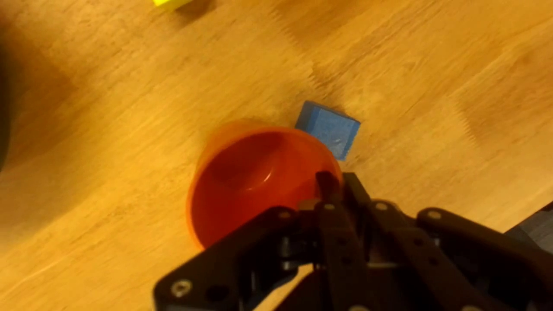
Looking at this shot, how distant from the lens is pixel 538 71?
245 mm

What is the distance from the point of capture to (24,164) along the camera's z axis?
21.3 cm

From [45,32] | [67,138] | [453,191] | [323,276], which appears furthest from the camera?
[453,191]

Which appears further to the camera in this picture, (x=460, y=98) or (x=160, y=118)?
(x=460, y=98)

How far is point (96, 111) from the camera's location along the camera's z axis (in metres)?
0.209

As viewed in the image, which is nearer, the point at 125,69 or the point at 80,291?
the point at 125,69

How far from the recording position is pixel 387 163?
25.0cm

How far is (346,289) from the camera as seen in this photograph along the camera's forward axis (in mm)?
75

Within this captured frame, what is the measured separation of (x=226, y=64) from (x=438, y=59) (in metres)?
0.153

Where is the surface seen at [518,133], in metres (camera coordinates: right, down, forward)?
(0.196, -0.020, 0.259)

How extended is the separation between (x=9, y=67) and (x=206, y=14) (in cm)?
12.4

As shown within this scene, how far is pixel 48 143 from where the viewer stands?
0.691 feet

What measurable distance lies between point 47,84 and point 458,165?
0.998ft

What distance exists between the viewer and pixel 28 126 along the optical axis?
0.206 m

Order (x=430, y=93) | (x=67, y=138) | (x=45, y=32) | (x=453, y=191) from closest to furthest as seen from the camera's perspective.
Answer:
(x=45, y=32) → (x=67, y=138) → (x=430, y=93) → (x=453, y=191)

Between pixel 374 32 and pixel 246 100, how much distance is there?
0.329 feet

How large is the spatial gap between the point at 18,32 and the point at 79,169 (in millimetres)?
90

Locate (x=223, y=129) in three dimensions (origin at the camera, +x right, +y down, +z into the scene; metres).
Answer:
(-0.038, -0.019, 0.222)

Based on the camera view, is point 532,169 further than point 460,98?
Yes

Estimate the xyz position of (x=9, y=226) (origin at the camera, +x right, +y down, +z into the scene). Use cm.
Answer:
(-18.9, 4.9, 22.4)

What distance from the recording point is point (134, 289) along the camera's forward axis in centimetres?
25.3

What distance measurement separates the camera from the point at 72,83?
202 mm

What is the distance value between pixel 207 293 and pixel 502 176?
0.280 meters
